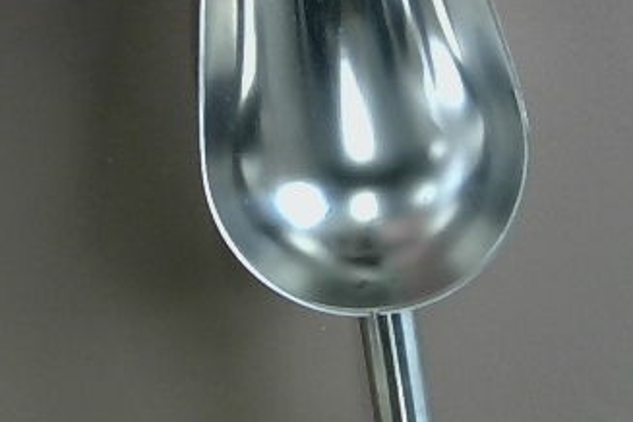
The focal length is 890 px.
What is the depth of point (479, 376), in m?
0.334
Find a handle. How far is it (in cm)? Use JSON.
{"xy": [390, 335], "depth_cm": 27.4}
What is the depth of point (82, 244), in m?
0.313
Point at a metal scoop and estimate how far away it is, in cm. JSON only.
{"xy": [364, 117], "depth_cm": 28.0}
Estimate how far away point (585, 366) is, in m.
0.334
